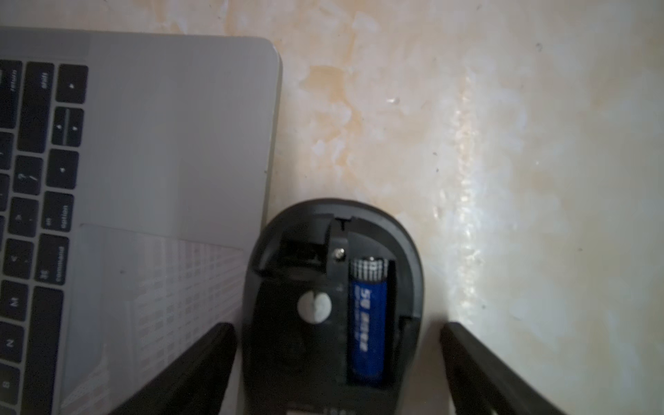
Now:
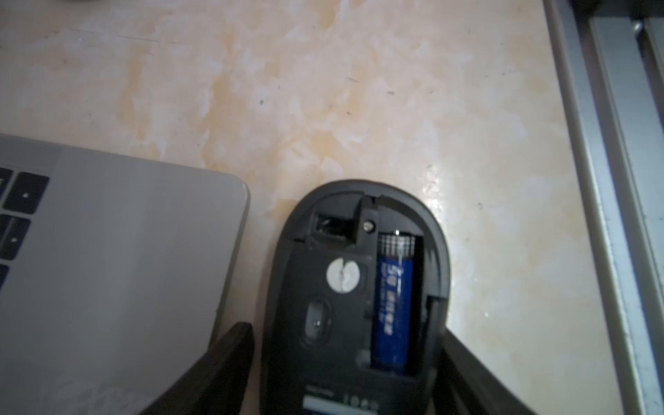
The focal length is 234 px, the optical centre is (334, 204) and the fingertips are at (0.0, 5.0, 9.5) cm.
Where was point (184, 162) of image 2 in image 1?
[206, 33]
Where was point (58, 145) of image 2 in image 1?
[86, 32]
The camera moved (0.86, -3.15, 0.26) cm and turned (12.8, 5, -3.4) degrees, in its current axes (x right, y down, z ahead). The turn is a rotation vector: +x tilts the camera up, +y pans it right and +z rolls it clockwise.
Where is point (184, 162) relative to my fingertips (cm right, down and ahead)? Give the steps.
Match in image 1: (206, 33)
Lens distortion: small, but non-square pixels can throw off triangulation
Estimated depth ≈ 11.6 cm
Right of the camera = (x − centre x) × depth / focal length = (184 − 334) × 11.6 / 234 = -7.4 cm
Down from the camera = (y − centre y) × depth / focal length = (162 − 204) × 11.6 / 234 = -2.1 cm
From the fingertips = (right, down, depth) − fingertips = (-7.4, -2.1, 11.6) − (0.0, 5.0, 9.5) = (-7.4, -7.1, 2.1) cm
Between the fingers? no
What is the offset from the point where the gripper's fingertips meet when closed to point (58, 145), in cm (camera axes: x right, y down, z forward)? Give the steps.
Match in image 1: (86, 32)
Lens distortion: small
With the camera's turn undone = (86, 32) rotated by (-12.8, -5, 3.4) degrees = (87, 77)
Disparity in y = 77 − 145 = -68 px
Pixels from centre = 77 − 204 = -127 px
Depth = (focal length × move down − pixels from centre × move ahead) / disparity = (234 × (-3.15) − (-127) × 0.26) / (-68) = (-737.1 − (-33.02)) / (-68) = -704.08 / (-68) = 10.4 cm
Right of the camera ≈ -12.4 cm
Down from the camera ≈ -2.4 cm
From the fingertips = (right, down, depth) − fingertips = (-12.4, -2.4, 10.4) − (0.0, 5.0, 9.5) = (-12.4, -7.4, 0.9) cm
Between the fingers? no
